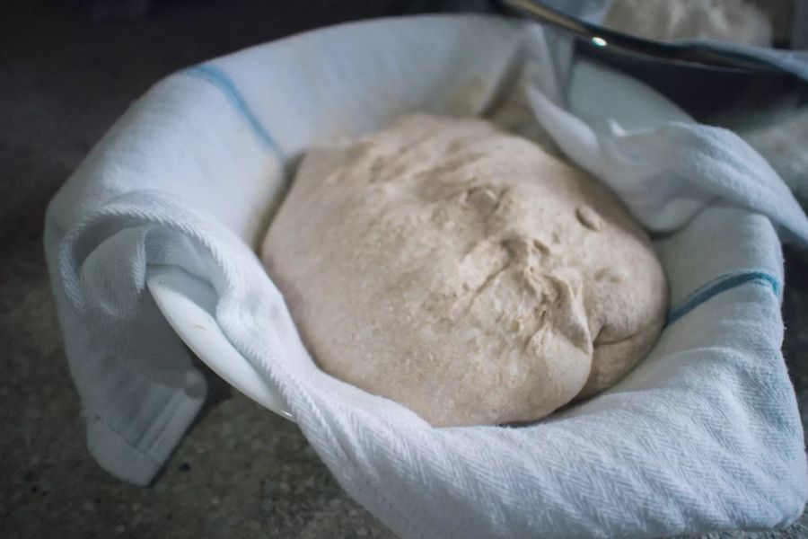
Compute the depth of the spot at pixel (774, 69) in camera coordinates. (Unit: cm) Answer: 53.0 cm
Does the spot at pixel (473, 257) appear closer to the camera than the spot at pixel (248, 165) in this picture? True or false? Answer: true
Depth to the bread dough located at (464, 272), please. (Unit: cm) Answer: 47.4 cm
Camera distance of the spot at pixel (464, 360) (cm)? Answer: 45.4 cm
dist the bread dough located at (464, 272) to the spot at pixel (774, 69) (cm)? Answer: 20.3 cm
